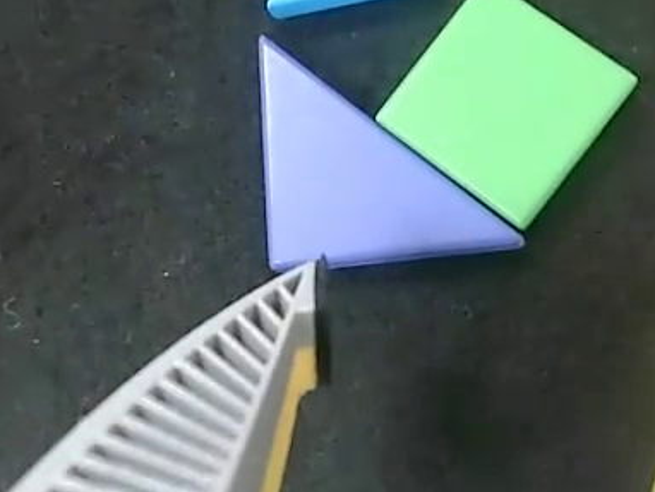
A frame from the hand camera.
If the robot picked up the purple triangle, it would carry it to the green square by moving it to the right in the frame.
Sliding the purple triangle over to the green square would move it in the image in this vertical direction: up.
